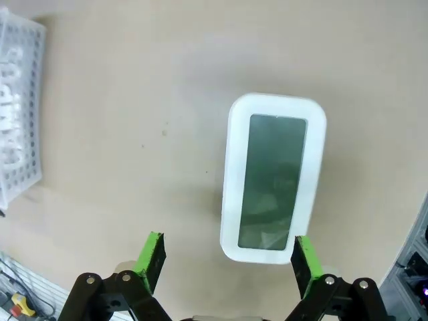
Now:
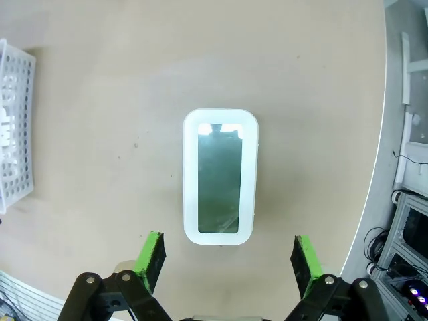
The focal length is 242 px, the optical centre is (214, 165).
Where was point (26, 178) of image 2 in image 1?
[32, 166]
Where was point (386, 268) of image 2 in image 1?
[404, 265]
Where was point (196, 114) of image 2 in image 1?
[249, 100]
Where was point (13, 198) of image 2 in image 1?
[16, 191]
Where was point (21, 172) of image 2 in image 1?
[27, 158]
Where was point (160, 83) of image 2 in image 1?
[197, 56]
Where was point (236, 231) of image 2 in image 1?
[283, 248]
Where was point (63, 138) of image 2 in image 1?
[75, 120]
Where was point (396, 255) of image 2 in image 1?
[416, 253]
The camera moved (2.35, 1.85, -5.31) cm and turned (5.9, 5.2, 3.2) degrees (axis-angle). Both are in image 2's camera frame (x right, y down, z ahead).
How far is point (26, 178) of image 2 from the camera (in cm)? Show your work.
Match in image 1: (32, 166)
Lens distortion: too large to triangulate
Depth by eye ≈ 27.0 cm
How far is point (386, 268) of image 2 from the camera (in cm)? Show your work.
Match in image 1: (404, 265)
Lens distortion: too large to triangulate
Depth by eye ≈ 105.3 cm
